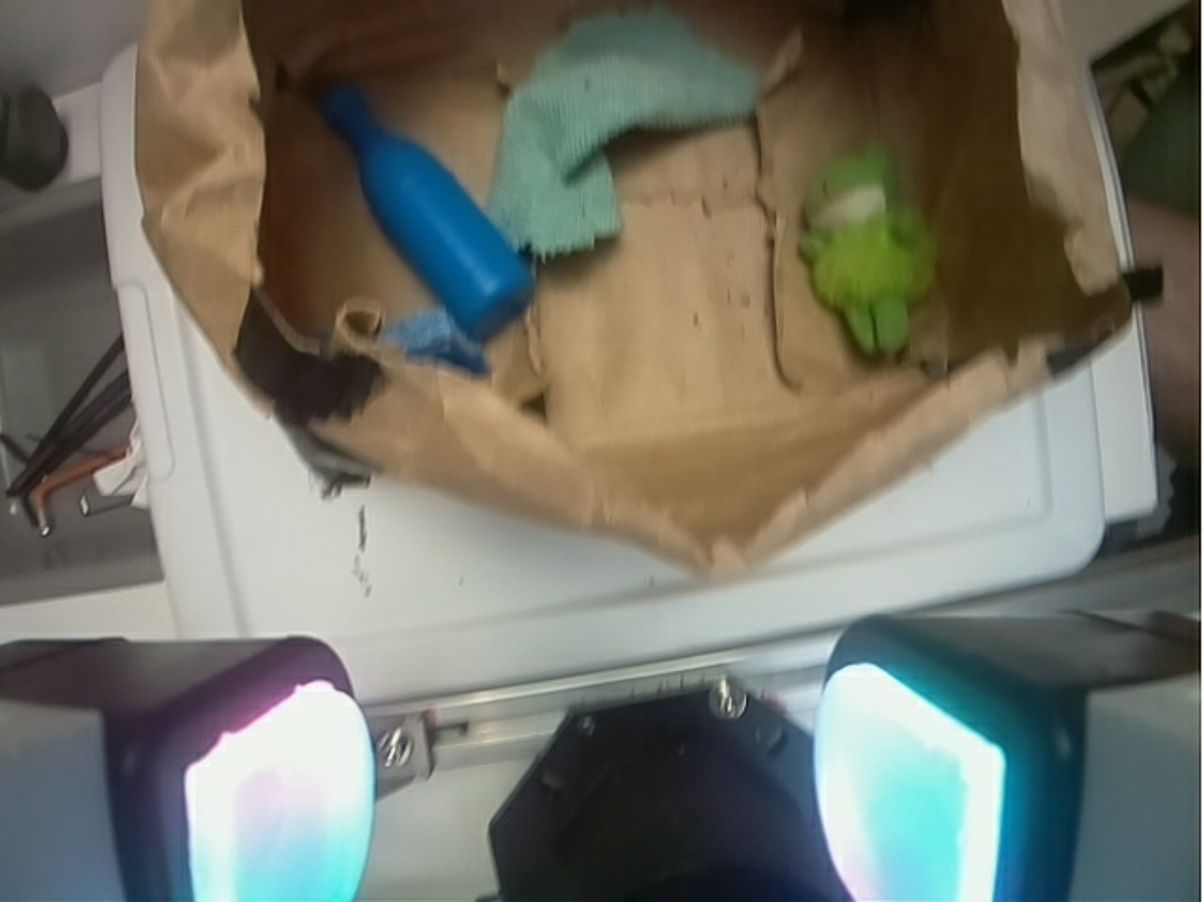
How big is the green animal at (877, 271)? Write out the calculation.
Physical span ≈ 6.3 cm
Endpoints: (827, 168), (909, 335)
Span in pixels = √((909 - 827)² + (335 - 168)²) = 186 px
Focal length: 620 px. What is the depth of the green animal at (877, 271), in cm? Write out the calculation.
Distance = focal length · physical span / span in pixels = 620 · 6.3 / 186 = 21.0 cm
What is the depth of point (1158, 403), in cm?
22.2
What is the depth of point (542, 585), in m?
0.219
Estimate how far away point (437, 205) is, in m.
0.189
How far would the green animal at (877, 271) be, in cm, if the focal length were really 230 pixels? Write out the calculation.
Distance = focal length · physical span / span in pixels = 230 · 6.3 / 186 = 7.8 cm
